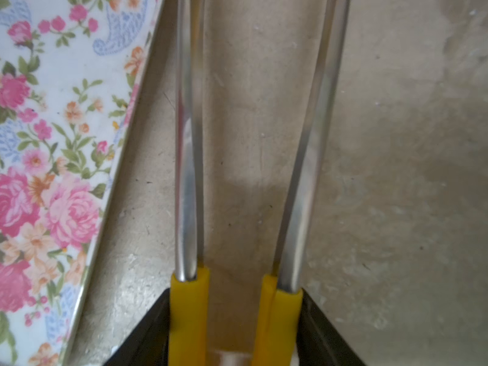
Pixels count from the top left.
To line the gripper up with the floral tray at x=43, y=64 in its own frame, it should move 10.1 cm left and 9.2 cm up.
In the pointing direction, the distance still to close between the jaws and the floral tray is 5.9 cm.
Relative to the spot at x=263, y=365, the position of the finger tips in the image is higher.
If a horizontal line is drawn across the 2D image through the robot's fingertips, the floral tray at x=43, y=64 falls above it.
